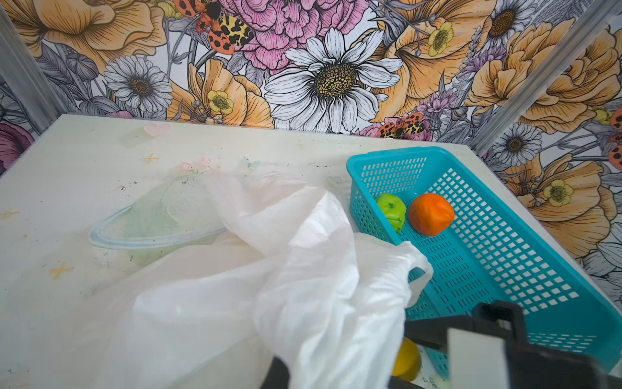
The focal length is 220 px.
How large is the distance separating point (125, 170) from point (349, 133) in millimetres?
559

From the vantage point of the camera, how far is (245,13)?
1.408 ft

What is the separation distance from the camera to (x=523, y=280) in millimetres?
370

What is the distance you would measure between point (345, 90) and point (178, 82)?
1.316ft

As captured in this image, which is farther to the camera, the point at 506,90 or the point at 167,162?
the point at 506,90

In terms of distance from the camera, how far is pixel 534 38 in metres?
0.540

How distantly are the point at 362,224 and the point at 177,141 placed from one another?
43.4 cm

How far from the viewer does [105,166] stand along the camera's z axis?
1.361 feet

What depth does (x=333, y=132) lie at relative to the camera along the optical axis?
2.177ft

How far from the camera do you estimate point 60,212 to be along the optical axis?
13.59 inches

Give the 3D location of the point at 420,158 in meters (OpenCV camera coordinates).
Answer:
(0.253, -0.058, 0.469)

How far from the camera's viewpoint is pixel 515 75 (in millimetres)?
606

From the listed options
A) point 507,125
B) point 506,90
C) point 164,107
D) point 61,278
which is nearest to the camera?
point 61,278

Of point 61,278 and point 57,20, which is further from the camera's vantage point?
point 57,20

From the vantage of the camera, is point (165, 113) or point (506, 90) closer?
point (165, 113)

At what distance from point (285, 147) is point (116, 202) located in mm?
349

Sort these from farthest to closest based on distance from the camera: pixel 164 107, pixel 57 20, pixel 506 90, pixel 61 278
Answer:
1. pixel 506 90
2. pixel 164 107
3. pixel 57 20
4. pixel 61 278

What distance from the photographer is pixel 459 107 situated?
661 mm

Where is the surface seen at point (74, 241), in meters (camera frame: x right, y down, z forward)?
(-0.338, 0.075, 0.322)

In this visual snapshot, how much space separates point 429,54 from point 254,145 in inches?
18.75

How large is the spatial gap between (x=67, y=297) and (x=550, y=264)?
69.6 cm

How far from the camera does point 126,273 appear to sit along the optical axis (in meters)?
0.307

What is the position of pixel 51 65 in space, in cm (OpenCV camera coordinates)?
(-51.6, -23.2, 44.5)
